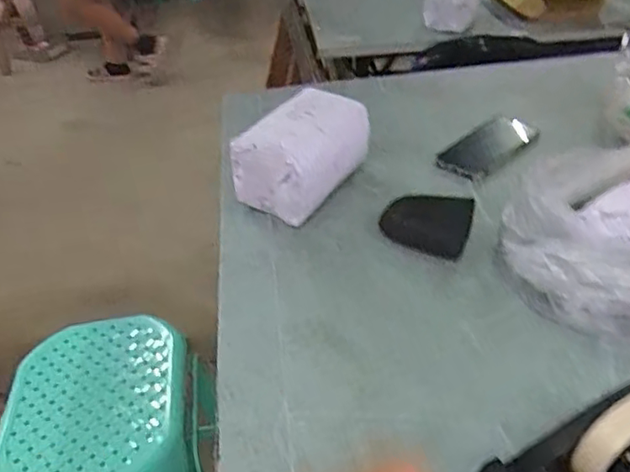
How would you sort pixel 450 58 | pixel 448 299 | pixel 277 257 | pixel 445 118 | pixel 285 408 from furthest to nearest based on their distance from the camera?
1. pixel 450 58
2. pixel 445 118
3. pixel 277 257
4. pixel 448 299
5. pixel 285 408

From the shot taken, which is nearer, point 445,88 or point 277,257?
point 277,257

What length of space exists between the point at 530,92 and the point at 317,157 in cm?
57.0

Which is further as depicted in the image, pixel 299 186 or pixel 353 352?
pixel 299 186

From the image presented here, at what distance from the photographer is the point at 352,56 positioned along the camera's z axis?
176.3cm

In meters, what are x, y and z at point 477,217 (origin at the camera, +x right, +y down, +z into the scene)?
(0.206, -0.024, 0.729)

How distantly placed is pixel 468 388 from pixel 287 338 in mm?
185

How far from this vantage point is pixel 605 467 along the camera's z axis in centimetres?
37.6

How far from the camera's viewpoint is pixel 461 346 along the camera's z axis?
59.0 cm

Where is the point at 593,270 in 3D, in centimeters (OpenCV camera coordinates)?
(27.1, 3.3, 56.1)

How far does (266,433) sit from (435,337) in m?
0.201

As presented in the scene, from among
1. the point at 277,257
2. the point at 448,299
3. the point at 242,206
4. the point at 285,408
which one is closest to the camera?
the point at 285,408

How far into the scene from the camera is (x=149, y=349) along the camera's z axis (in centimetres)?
93.8

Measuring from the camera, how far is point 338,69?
180.0 cm

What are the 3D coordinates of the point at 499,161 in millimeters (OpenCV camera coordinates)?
(276, -112, 861)

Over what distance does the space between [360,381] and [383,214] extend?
253mm

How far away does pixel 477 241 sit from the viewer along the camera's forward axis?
70.2 centimetres

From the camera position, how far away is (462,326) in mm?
610

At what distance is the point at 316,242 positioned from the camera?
0.727m

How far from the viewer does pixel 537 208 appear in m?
0.573

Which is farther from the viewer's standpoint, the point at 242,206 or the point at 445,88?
the point at 445,88

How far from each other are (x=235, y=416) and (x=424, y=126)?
689 millimetres

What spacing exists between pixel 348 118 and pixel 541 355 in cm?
38.5
